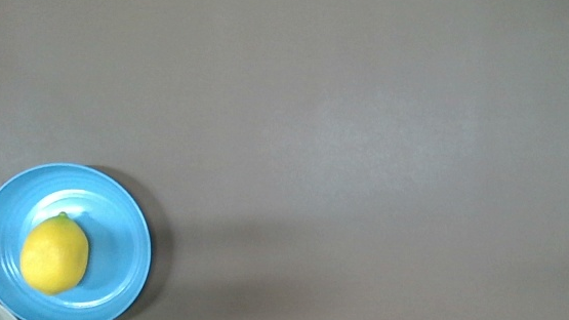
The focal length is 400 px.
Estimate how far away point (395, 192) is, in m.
0.49
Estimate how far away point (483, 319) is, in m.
0.50
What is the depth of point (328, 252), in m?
0.49
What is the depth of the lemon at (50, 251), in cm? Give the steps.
Physical size ~ 7.2 cm
Endpoints: (30, 231), (79, 280)
Size in pixels = sqrt((79 - 30)**2 + (280 - 231)**2) = 69 px
Depth = focal length * physical size / size in pixels = 400 * 7.2 / 69 = 41.7 cm
